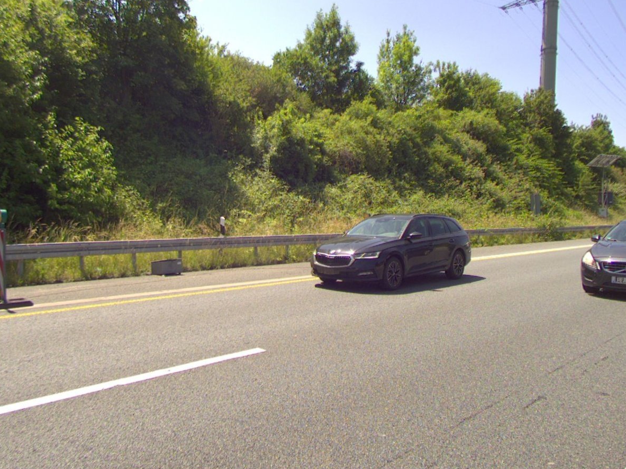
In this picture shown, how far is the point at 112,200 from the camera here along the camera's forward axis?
1594 cm

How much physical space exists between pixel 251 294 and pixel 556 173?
45.9m

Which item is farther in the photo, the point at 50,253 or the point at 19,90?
the point at 19,90

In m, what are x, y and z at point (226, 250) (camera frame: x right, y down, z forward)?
(-2.47, 0.45, 14.85)

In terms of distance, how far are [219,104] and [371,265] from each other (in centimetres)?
1573

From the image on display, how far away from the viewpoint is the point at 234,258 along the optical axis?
47.2 ft

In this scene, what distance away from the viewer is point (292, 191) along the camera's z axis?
22152 mm

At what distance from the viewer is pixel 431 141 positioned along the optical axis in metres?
35.7

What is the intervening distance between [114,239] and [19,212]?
2.72 meters

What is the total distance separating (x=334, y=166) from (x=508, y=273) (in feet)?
49.5

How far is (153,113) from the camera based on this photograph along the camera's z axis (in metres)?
21.1

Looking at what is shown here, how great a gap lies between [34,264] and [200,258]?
424cm

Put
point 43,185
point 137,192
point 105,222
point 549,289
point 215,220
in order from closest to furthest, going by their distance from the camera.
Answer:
1. point 549,289
2. point 43,185
3. point 105,222
4. point 137,192
5. point 215,220

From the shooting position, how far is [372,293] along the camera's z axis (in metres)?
9.90

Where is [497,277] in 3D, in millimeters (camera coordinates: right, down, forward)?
(4205, 947, 12627)

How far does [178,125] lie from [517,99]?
144ft

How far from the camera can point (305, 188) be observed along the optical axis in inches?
892

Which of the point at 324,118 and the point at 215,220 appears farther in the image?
the point at 324,118

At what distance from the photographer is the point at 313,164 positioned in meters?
24.4

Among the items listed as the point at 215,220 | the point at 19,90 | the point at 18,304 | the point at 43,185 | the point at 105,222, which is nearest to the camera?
the point at 18,304

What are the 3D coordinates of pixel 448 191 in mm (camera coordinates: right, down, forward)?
(8171, -2539, 32733)

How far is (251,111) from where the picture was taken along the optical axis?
93.7 ft
